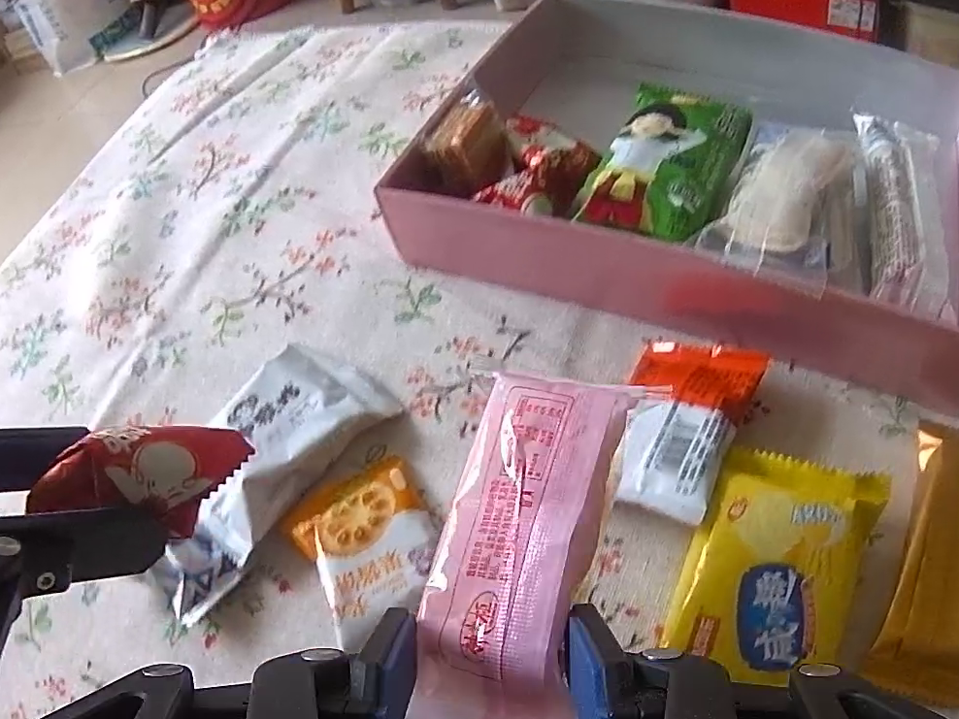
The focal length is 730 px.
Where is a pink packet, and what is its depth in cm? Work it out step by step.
Position in the image: (520, 539)
Edge pixels: (441, 538), (587, 568)
Apparent span = √((587 − 441)² + (568 − 538)²) = 149 px
Real span ≈ 3.0 cm
Distance from the camera = focal length × real span ÷ apparent span = 730 × 3.0 ÷ 149 = 14.7 cm
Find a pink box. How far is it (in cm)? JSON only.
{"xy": [575, 61], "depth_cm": 38.2}
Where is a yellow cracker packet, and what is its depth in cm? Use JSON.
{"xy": [769, 577], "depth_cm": 20.0}
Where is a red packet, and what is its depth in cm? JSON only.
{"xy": [159, 468], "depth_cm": 16.8}
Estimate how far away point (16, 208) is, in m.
1.13
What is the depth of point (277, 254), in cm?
33.8
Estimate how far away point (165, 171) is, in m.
0.41
